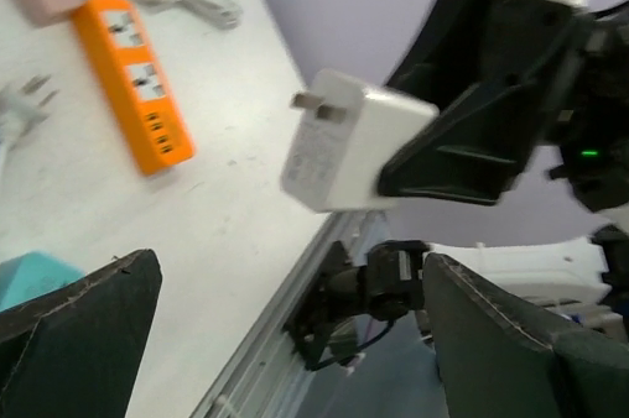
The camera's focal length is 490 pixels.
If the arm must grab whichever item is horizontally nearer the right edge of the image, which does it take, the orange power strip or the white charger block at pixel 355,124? the white charger block
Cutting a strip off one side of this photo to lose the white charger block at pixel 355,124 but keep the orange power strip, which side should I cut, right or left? right
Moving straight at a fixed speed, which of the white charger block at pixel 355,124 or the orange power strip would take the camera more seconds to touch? the orange power strip
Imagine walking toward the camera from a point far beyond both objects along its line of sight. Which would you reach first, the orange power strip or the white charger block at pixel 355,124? the orange power strip
